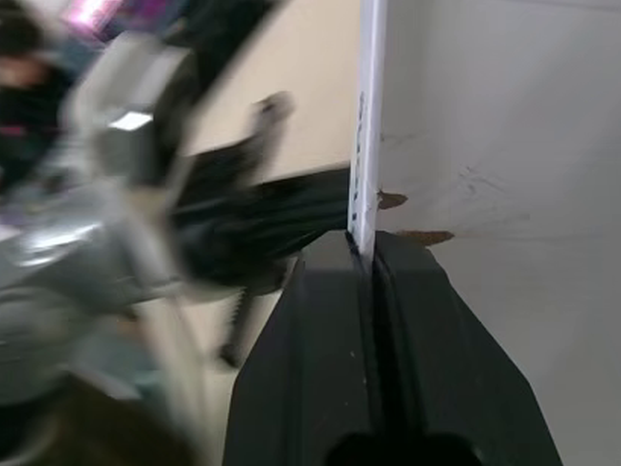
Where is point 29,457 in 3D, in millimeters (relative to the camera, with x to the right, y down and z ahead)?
(-134, 107, 288)

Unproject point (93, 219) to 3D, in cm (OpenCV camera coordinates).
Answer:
(-9.9, -0.6, 27.2)

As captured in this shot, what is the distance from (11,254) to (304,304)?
0.245m

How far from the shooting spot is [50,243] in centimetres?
27.6

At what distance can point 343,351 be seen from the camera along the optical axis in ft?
0.219

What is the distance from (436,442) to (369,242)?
3.2 cm

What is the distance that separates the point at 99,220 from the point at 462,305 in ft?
0.750

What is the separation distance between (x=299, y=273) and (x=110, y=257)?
0.709 feet

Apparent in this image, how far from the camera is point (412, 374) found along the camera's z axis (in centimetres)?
6.5

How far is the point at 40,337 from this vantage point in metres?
0.288

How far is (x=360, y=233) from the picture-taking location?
90 mm

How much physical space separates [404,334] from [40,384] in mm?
272

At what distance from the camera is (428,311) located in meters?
0.071

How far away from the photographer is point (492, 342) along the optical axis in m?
0.069

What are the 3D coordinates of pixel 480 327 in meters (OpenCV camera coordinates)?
(0.020, 0.011, 0.070)

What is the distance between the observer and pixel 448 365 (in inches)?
2.58

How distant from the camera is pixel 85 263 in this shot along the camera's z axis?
0.279 m
